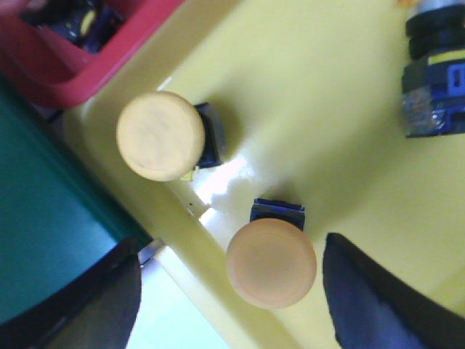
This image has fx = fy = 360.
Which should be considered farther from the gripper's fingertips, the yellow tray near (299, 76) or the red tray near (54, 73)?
red tray

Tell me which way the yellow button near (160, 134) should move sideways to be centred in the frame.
right

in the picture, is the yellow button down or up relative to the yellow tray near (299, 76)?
down

